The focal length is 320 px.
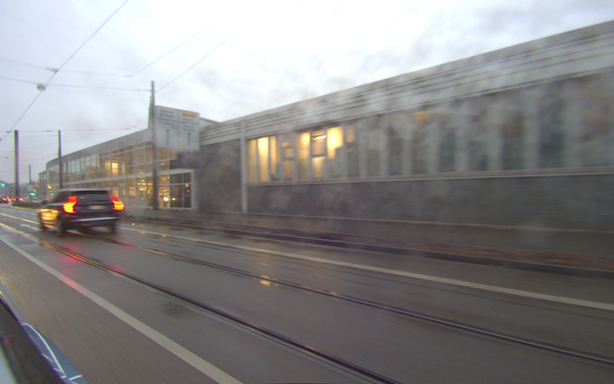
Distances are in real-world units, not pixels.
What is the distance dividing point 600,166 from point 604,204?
1.06m

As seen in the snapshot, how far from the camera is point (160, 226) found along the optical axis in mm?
15401

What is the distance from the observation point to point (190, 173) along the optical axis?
23.7 m

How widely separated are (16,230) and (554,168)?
21.8 m

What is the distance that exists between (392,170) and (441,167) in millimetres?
1972

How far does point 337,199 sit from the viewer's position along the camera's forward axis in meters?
15.2

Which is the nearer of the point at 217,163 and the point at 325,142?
the point at 325,142

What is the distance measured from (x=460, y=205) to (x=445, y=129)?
9.23ft

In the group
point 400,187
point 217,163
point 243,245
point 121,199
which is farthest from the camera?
point 217,163

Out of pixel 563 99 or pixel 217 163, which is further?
pixel 217 163

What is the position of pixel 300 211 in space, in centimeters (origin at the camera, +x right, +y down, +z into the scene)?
(-11, 103, 1670)

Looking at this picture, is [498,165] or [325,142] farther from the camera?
[325,142]

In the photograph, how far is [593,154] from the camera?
929cm

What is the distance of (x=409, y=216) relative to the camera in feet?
42.1

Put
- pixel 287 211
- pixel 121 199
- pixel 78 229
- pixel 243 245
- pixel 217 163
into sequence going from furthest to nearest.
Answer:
pixel 217 163 → pixel 243 245 → pixel 287 211 → pixel 121 199 → pixel 78 229

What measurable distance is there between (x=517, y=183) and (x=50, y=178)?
212 feet

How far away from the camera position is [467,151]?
37.6 ft

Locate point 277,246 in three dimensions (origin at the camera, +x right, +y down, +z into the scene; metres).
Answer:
(-1.38, 3.02, 17.73)

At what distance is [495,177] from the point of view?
10.9m

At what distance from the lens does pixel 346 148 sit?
48.8ft

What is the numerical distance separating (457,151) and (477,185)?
54.4 inches

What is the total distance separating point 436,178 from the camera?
12098 mm

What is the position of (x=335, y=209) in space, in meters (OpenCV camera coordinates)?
(1.60, 0.88, 15.19)
